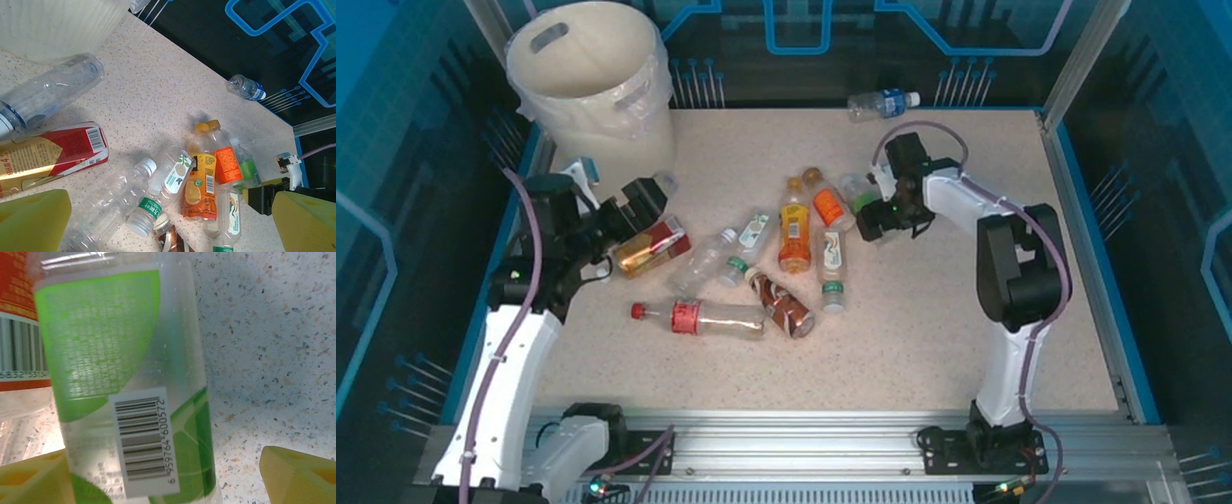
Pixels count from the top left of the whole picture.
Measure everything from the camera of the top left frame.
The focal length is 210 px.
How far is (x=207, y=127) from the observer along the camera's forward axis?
18.40 inches

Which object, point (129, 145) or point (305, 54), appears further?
point (305, 54)

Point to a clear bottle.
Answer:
(52,95)

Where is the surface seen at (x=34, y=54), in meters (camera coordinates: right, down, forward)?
(-0.203, -0.108, 0.308)

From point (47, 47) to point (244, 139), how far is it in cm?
54.7

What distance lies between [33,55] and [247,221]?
22.62 inches

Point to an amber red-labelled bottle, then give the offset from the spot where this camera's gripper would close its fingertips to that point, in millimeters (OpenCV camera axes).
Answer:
(228, 163), offset (132, 51, 360)

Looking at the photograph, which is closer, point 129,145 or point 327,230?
point 327,230

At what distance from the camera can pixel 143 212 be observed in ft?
1.026

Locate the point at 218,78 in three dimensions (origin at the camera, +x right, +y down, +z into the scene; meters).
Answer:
(0.159, -0.150, 0.646)

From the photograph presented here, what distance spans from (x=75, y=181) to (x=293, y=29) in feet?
1.979

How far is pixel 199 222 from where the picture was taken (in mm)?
422

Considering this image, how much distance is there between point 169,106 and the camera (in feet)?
1.576

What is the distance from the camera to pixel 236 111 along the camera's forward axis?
650 mm

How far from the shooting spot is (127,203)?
1.063 feet

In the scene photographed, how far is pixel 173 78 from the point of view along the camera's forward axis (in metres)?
0.519

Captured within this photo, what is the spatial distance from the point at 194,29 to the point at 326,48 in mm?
365

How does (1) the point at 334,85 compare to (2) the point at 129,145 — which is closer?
(2) the point at 129,145

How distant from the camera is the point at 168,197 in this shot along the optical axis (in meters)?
0.336
